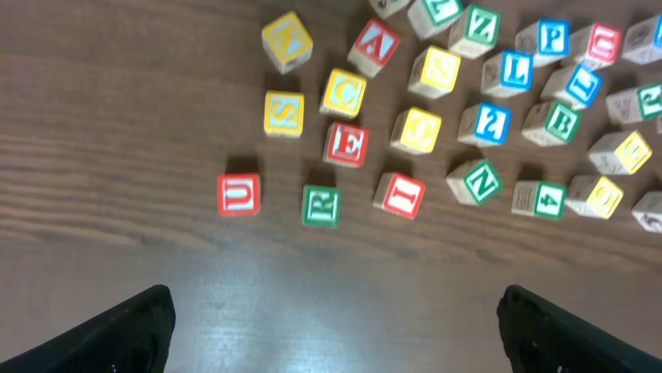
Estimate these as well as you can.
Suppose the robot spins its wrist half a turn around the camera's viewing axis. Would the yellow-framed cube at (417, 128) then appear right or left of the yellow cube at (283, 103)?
Left

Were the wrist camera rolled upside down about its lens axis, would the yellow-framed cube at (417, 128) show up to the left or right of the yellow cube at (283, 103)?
Left

